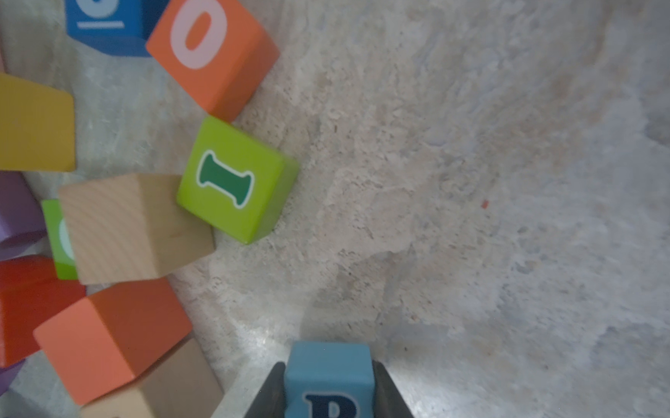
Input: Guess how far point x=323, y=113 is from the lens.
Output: Point x=323, y=113 sits about 87 mm away.
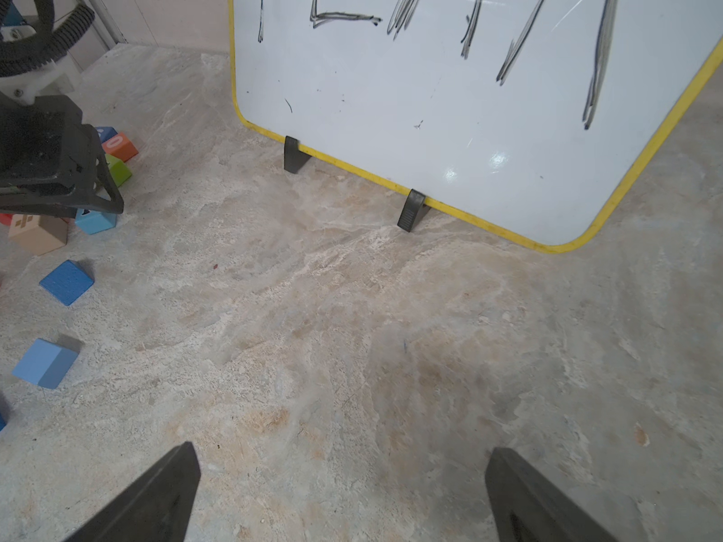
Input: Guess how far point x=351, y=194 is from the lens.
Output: Point x=351, y=194 sits about 304 mm away.
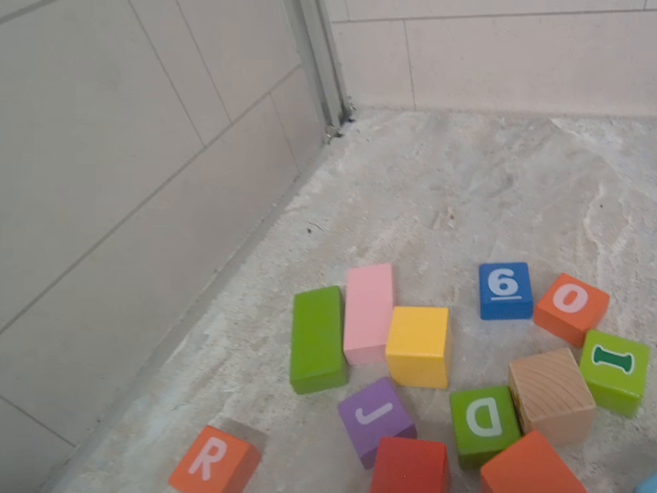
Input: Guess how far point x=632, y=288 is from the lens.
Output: Point x=632, y=288 sits about 223 mm away.
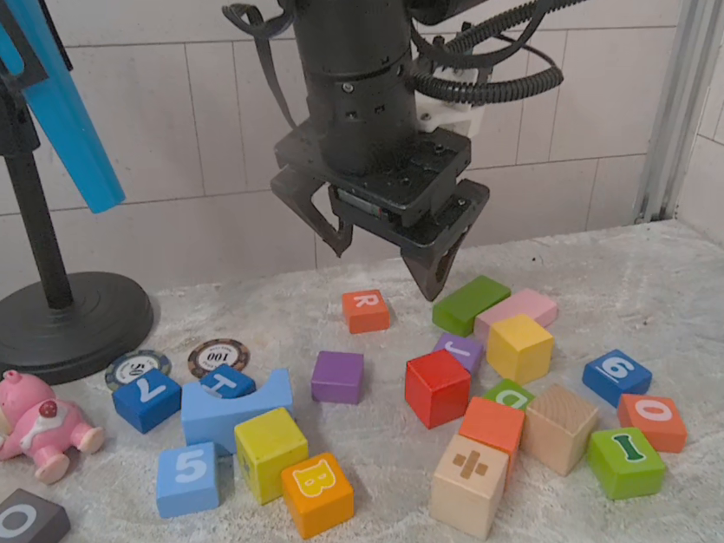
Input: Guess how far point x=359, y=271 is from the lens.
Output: Point x=359, y=271 sits about 524 mm away.
